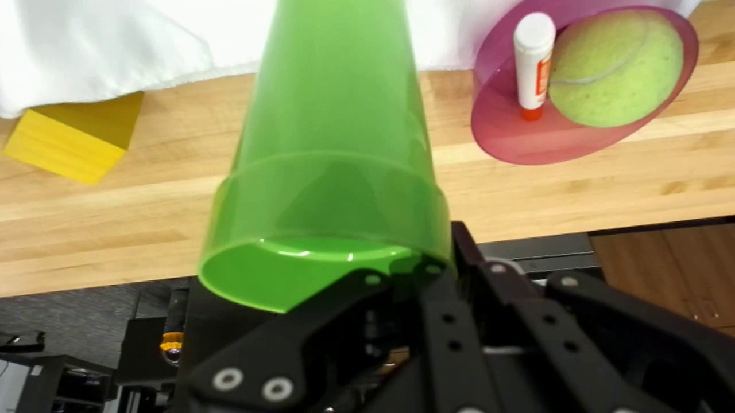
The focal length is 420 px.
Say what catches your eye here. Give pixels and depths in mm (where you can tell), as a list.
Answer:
- glue stick [534, 63]
- magenta bowl [508, 137]
- green tumbler [333, 137]: 126 mm
- tennis ball [617, 69]: 210 mm

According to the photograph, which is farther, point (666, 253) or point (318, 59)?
point (666, 253)

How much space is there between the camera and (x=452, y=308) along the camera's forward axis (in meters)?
0.099

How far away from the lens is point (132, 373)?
3.133 metres

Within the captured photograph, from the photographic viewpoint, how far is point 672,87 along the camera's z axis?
0.701ft

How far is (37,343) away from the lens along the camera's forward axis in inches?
137.79

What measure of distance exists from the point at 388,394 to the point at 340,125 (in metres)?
0.078

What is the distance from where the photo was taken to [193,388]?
3.06 inches

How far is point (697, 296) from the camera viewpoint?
2108 millimetres

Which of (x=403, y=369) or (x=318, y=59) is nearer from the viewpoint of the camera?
(x=403, y=369)

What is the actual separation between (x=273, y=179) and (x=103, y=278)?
52.1 cm

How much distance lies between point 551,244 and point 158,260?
235.6 cm

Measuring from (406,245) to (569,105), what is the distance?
0.170 m

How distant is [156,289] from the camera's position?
10.517 feet

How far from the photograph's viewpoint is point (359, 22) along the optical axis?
15.9 cm

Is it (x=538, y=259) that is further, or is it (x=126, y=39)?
(x=538, y=259)

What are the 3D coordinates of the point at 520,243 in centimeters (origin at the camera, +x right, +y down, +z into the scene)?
(89.2, 21.6, 246.2)

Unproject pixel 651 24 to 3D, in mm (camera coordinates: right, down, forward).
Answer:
(136, -88, 202)
